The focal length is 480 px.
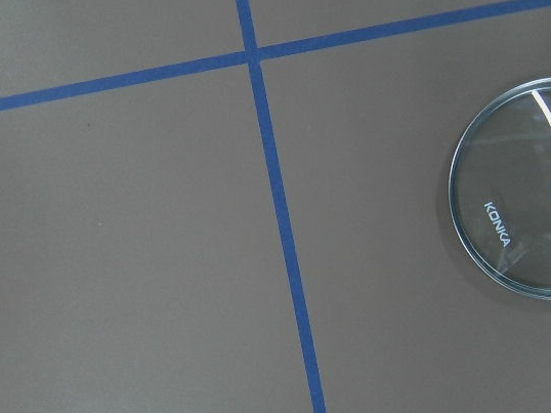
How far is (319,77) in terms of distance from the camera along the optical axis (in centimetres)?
38.3

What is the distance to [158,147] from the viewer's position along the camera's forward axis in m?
0.386

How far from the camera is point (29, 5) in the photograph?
38.8 centimetres

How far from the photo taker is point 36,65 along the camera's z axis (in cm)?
38.8

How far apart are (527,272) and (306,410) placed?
21.0cm

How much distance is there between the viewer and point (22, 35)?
0.388m

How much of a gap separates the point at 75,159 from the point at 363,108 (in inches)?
9.26

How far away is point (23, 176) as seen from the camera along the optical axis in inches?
15.33

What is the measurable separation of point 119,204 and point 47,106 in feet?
0.320

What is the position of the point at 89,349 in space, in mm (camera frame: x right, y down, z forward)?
(-152, 118, 389)

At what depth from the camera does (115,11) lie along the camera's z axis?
386 mm

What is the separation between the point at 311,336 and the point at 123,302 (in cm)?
15.6

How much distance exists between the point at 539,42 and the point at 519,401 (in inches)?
11.42

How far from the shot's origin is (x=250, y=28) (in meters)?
0.384

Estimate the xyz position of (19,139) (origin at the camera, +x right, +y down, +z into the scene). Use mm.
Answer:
(-206, -54, 389)

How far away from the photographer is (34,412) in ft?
1.280

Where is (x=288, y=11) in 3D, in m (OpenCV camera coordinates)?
(0.010, -0.155, 0.383)

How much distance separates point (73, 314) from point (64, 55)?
0.684 ft
